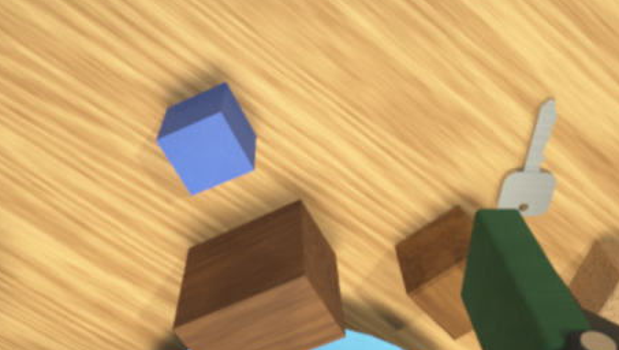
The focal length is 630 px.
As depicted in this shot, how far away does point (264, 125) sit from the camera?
0.801 feet

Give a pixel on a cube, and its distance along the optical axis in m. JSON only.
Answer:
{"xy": [439, 270], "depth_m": 0.248}

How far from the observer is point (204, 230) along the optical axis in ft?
0.885

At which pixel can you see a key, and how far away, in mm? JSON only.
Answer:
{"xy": [530, 177], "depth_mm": 258}

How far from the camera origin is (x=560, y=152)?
0.256 m

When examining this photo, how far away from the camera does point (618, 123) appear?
0.823 feet

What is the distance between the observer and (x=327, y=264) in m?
0.258

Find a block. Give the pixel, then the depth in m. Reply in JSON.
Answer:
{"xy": [208, 140], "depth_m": 0.217}

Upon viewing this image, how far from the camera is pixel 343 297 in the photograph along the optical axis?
293 mm

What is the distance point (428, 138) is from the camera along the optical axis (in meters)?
0.251

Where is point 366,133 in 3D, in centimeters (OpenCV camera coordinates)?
(2.2, -1.6, 24.8)

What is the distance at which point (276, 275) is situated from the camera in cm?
23.0
